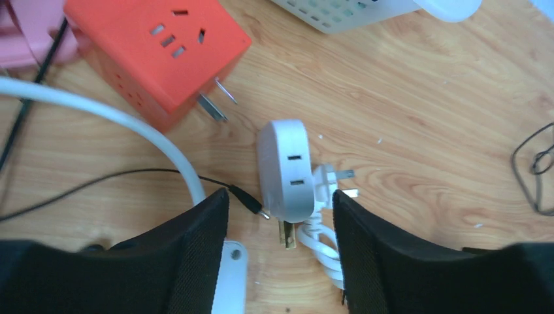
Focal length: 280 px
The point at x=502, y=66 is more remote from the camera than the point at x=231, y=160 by 17 cm.
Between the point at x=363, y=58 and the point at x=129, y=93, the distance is 20 cm.
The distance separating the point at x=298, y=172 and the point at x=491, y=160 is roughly 31 cm.
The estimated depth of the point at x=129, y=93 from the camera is 15 cm.
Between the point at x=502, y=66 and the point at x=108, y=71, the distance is 45 cm.
